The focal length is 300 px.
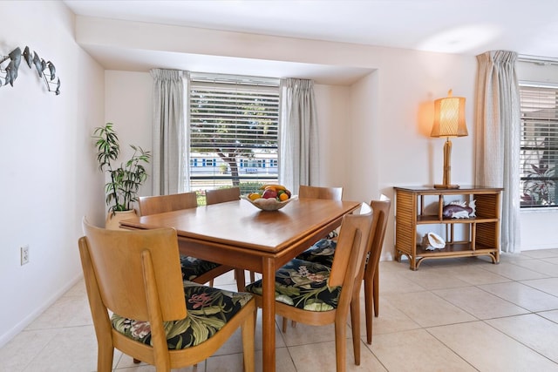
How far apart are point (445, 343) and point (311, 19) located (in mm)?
2721

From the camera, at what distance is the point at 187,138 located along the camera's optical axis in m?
3.50

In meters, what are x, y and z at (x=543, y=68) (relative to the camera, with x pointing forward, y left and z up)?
(3.81, -3.38, 1.50)

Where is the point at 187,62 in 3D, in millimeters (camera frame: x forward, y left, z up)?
(3137, 960, 1304)

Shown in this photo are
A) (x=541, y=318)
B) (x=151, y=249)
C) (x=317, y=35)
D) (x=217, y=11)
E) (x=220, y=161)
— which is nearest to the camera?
(x=151, y=249)

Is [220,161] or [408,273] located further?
[220,161]

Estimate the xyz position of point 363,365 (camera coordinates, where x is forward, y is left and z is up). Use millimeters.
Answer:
(1543, -436, -931)

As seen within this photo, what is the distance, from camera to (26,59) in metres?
1.87

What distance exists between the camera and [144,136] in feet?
11.3

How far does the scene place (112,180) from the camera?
306 centimetres

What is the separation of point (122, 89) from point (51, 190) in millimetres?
1604

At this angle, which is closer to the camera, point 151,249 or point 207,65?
point 151,249

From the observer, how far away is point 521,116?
3809 mm

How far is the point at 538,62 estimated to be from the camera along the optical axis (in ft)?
12.3

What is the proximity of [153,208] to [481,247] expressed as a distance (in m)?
3.44

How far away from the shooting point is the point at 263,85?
3760mm

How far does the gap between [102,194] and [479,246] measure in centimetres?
431

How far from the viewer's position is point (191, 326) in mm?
1036

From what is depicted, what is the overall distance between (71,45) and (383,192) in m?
3.31

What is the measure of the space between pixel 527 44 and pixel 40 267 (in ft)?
16.7

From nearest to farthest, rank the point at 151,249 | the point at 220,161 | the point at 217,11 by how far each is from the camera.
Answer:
the point at 151,249, the point at 217,11, the point at 220,161

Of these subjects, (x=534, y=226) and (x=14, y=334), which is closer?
(x=14, y=334)

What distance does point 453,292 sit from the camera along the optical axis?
2492 mm
